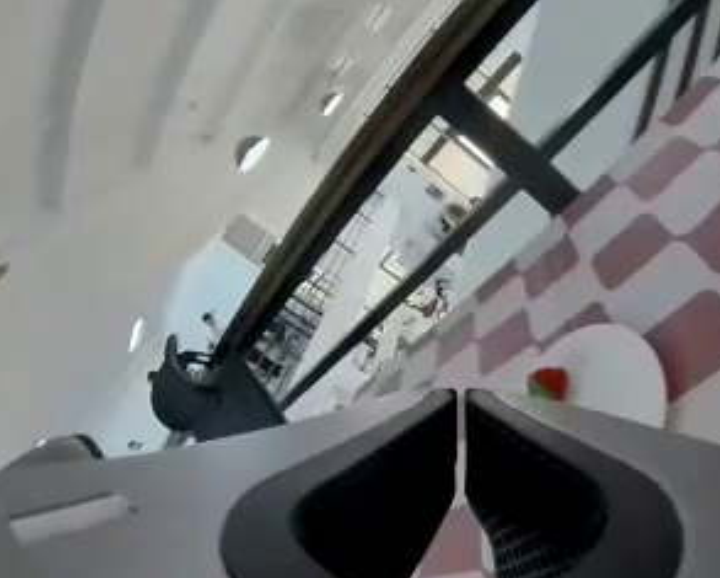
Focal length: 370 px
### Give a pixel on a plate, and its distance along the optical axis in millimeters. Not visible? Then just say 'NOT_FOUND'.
(605, 365), 263 millimetres

